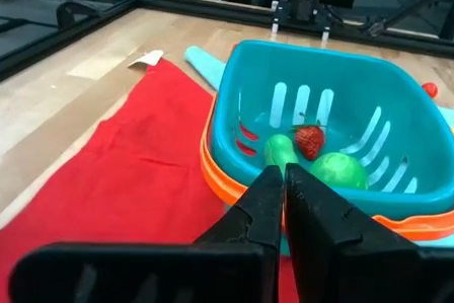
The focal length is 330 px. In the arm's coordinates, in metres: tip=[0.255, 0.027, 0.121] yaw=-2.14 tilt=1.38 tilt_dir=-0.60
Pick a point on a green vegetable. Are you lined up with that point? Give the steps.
Green vegetable: at (336, 167)
Spot straight below the gripper: below the image
Offset right in the image ≈ 0.070 m
Offset up in the image ≈ 0.116 m
Image right, in the arm's axes = (cos(yaw), sin(yaw)) = (cos(-2.14), sin(-2.14)) = (-0.539, -0.842)
Image up, in the arm's axes = (-sin(yaw), cos(yaw)) = (0.842, -0.539)
Move = offset right × image right + offset up × image up = 0.070 × (-0.539, -0.842) + 0.116 × (0.842, -0.539) = (0.060, -0.121) m
New position = tip + move = (0.255, 0.027) + (0.060, -0.121) = (0.315, -0.094) m
Distance to move = √(0.060² + (-0.121)²) = 0.135 m
Lined up (within 0.02 m)? 0.135 ≥ 0.02, so no
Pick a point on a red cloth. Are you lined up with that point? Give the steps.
Red cloth: at (129, 195)
Spot straight below the gripper: below the image
Offset right in the image ≈ -0.088 m
Offset up in the image ≈ 0.112 m
Image right, in the arm's axes = (cos(yaw), sin(yaw)) = (cos(-2.14), sin(-2.14)) = (-0.539, -0.842)
Image up, in the arm's axes = (-sin(yaw), cos(yaw)) = (0.842, -0.539)
Move = offset right × image right + offset up × image up = -0.088 × (-0.539, -0.842) + 0.112 × (0.842, -0.539) = (0.142, 0.014) m
New position = tip + move = (0.255, 0.027) + (0.142, 0.014) = (0.397, 0.041) m
Distance to move = √(0.142² + 0.014²) = 0.143 m
Lined up (within 0.02 m)? 0.143 ≥ 0.02, so no
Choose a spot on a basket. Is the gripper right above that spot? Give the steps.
Basket: at (291, 85)
Spot straight below the gripper: below the image
Offset right in the image ≈ 0.050 m
Offset up in the image ≈ 0.254 m
Image right, in the arm's axes = (cos(yaw), sin(yaw)) = (cos(-2.14), sin(-2.14)) = (-0.539, -0.842)
Image up, in the arm's axes = (-sin(yaw), cos(yaw)) = (0.842, -0.539)
Move = offset right × image right + offset up × image up = 0.050 × (-0.539, -0.842) + 0.254 × (0.842, -0.539) = (0.187, -0.179) m
New position = tip + move = (0.255, 0.027) + (0.187, -0.179) = (0.442, -0.152) m
Distance to move = √(0.187² + (-0.179)²) = 0.259 m
Lined up (within 0.02 m)? 0.259 ≥ 0.02, so no
